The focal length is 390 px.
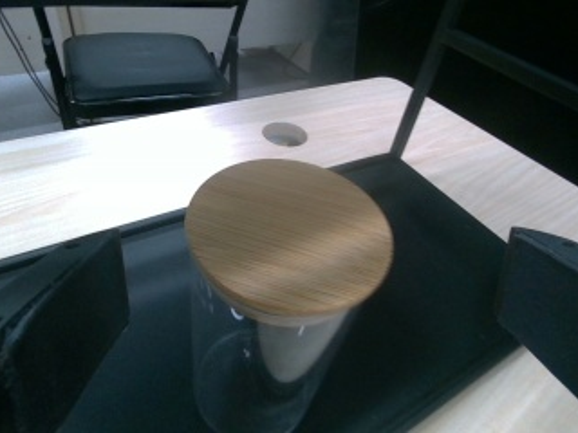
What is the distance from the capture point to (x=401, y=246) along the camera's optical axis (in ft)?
1.026

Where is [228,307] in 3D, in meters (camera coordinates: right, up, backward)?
(-0.018, -0.027, -0.114)

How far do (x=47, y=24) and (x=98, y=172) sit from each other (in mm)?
697

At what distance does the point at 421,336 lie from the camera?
0.837 ft

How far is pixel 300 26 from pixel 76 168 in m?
1.558

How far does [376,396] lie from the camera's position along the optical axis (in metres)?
0.222

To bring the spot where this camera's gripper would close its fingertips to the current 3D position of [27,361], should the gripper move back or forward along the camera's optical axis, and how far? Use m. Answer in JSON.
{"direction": "back", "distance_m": 0.056}

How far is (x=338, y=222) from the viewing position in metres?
0.131

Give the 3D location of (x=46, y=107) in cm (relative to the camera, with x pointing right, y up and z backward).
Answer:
(-100.5, 45.2, -157.2)

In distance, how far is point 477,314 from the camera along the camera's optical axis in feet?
0.902

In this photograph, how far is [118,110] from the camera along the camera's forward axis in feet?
3.081

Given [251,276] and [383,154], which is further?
[383,154]

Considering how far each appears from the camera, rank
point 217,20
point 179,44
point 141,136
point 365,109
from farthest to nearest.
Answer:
point 217,20, point 179,44, point 365,109, point 141,136

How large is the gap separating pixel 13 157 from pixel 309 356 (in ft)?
1.112

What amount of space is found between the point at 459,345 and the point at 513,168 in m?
0.277

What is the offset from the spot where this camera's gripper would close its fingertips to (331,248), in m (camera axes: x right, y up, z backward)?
(0.008, -0.002, -0.009)

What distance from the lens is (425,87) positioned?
1.156 feet

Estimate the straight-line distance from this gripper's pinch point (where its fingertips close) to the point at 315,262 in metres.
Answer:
0.008

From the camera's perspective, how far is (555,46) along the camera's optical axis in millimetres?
887

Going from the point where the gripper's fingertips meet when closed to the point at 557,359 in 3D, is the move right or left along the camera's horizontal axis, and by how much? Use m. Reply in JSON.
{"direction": "right", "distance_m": 0.047}

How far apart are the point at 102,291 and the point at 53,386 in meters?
0.021

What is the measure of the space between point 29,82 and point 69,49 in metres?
0.900

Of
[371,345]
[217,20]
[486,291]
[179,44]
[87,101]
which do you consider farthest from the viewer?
[217,20]

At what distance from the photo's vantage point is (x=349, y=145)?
435 millimetres

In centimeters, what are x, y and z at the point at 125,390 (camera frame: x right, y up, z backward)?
(-8.5, -9.1, -19.9)

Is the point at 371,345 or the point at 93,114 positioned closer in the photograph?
the point at 371,345

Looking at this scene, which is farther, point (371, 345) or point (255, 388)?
point (371, 345)
